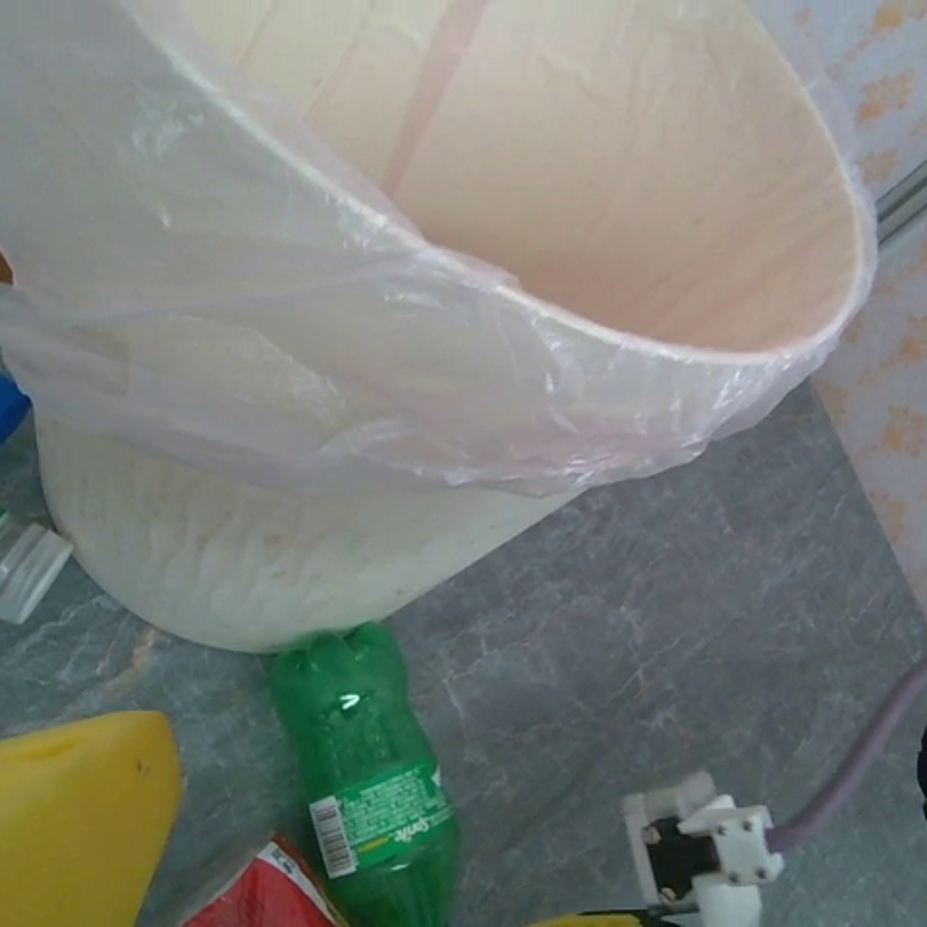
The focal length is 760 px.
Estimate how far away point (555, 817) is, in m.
0.421
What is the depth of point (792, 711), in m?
0.557
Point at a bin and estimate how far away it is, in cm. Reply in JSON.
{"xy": [385, 275], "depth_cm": 13.7}
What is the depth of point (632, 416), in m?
0.170
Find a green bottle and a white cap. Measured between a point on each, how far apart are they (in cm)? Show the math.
Green bottle: at (381, 812), depth ≈ 31.8 cm
White cap: at (26, 574), depth ≈ 31.2 cm
Offset across the image ≈ 17.7 cm
Depth offset = 31.8 - 31.2 = 0.6 cm
Straight-line distance = √(offset across the image² + depth offset²) = √(17.7² + 0.6²) = 17.7 cm
